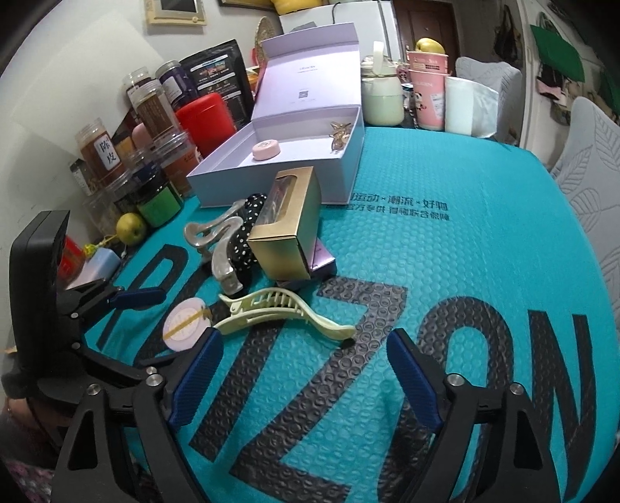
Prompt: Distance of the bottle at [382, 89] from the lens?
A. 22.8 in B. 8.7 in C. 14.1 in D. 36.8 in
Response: C. 14.1 in

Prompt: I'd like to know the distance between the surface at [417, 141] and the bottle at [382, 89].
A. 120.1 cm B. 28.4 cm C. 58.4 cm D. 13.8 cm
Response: D. 13.8 cm

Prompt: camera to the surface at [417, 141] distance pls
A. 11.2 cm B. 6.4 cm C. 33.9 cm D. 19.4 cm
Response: C. 33.9 cm

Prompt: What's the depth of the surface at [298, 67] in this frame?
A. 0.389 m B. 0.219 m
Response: A. 0.389 m

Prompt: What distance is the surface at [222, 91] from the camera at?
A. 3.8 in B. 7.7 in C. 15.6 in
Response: C. 15.6 in

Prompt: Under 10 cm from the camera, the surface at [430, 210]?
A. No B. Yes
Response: A. No

